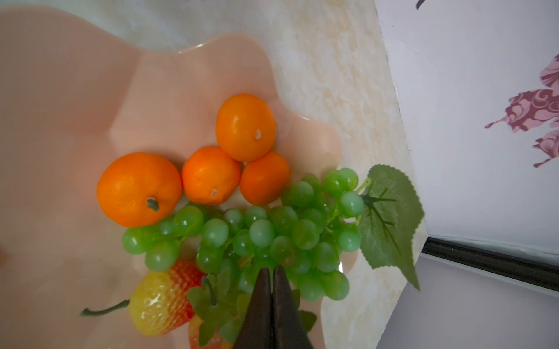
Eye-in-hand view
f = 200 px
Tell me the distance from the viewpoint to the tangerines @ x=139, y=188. about 11.1 cm
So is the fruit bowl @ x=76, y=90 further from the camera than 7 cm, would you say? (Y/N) Y
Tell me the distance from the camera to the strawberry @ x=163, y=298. about 12.0 cm
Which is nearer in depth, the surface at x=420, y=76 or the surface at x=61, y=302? the surface at x=61, y=302
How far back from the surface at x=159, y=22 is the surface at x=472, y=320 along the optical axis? about 20.8 cm
